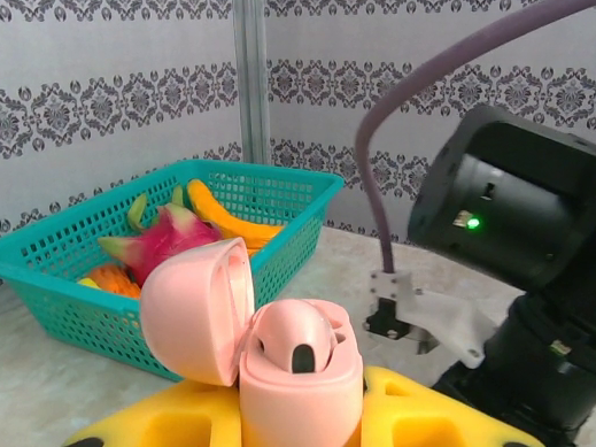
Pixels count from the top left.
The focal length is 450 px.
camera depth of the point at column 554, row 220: 0.181 meters
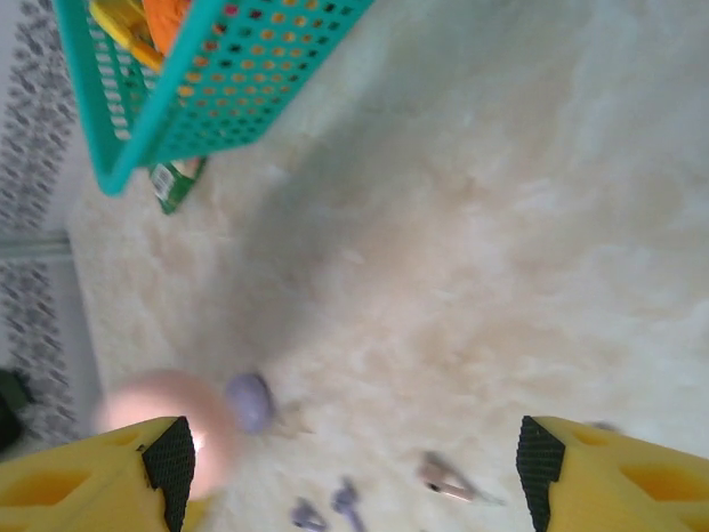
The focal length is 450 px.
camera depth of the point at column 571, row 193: 0.182 meters
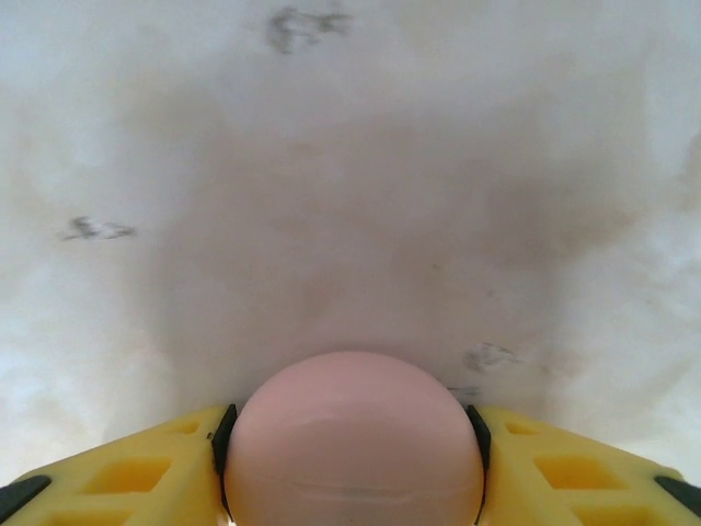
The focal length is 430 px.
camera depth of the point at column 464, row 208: 0.080 meters
